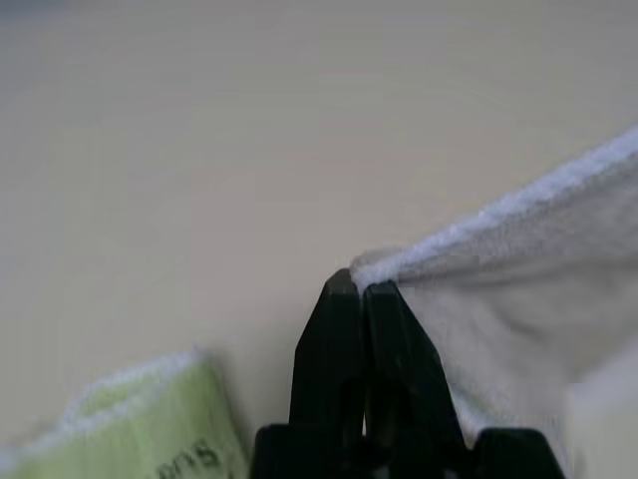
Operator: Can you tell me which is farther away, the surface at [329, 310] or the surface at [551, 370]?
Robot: surface at [551, 370]
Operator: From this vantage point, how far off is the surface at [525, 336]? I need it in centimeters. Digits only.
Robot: 22.1
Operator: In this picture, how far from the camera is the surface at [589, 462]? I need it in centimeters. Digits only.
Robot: 20.2
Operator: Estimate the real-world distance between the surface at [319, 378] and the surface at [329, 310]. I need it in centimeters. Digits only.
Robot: 1.7
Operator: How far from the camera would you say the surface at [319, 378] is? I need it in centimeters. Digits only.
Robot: 7.2
